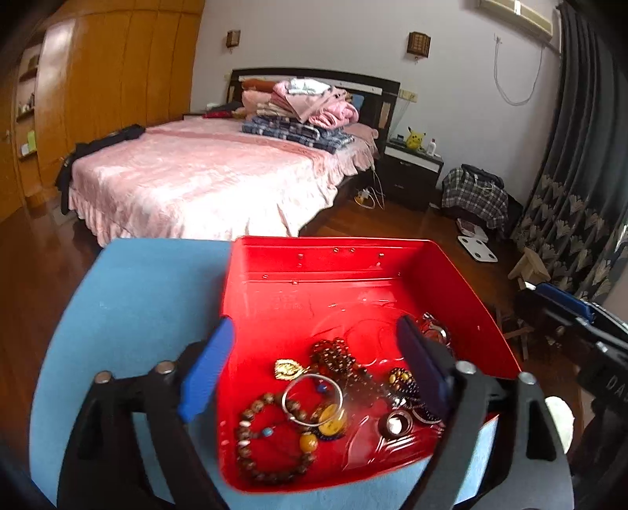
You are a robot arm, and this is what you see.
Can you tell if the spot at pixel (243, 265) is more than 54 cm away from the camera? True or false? false
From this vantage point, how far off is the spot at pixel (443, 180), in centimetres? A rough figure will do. It's about 184 cm away.
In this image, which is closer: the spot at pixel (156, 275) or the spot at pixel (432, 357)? The spot at pixel (432, 357), it seems.
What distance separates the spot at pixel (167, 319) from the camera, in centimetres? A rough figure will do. It's roughly 22 cm from the lens.
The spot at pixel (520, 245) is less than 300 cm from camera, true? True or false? true
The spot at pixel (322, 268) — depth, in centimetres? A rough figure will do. Roughly 29 cm.
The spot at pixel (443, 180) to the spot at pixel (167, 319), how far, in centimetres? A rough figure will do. ~219 cm
